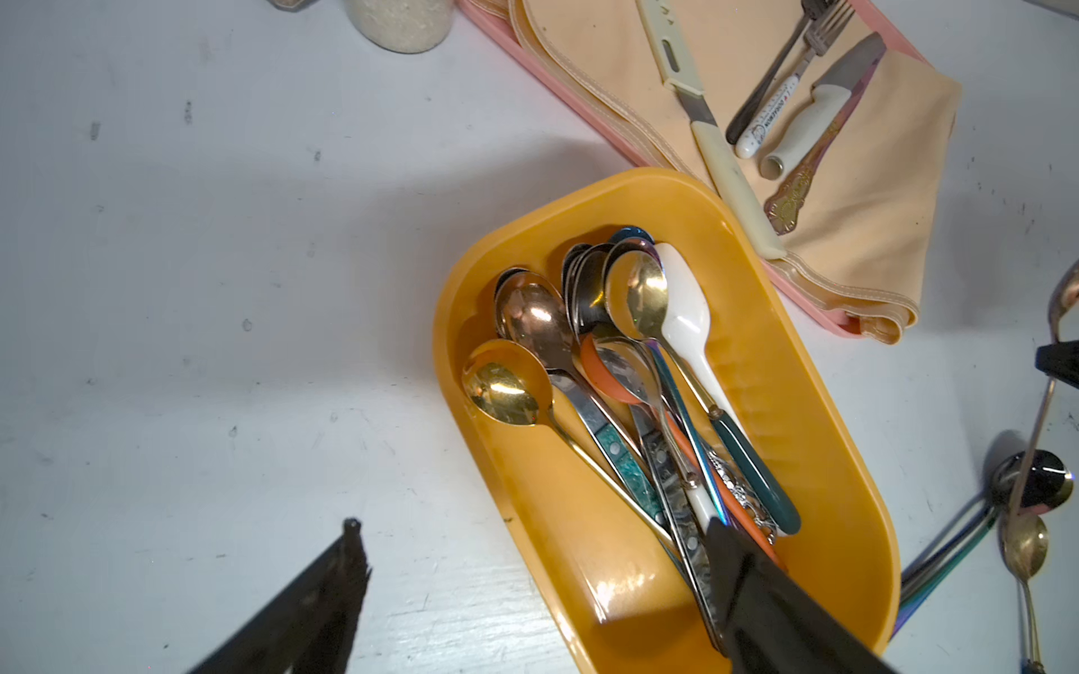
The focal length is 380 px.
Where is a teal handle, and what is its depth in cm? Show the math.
Position in the image: (762, 481)
Edges: (716, 416), (797, 532)
Size in the image = √((797 - 716)² + (532 - 416)²) = 141 px
Real size ≈ 8.3 cm
Depth = focal length × real size / size in the image = 380 × 8.3 / 141 = 22.4 cm
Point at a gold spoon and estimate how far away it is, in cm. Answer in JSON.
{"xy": [503, 377], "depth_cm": 18.5}
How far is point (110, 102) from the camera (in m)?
0.190
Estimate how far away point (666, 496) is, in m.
0.206
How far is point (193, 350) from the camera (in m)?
0.183
